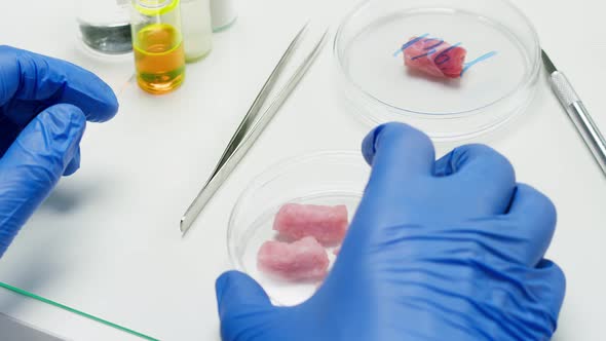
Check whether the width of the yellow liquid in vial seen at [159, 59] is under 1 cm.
No.
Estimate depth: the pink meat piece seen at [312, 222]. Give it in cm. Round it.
51 cm.
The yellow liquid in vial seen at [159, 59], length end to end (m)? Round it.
0.03 m.
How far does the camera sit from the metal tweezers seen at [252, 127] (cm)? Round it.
55 cm.
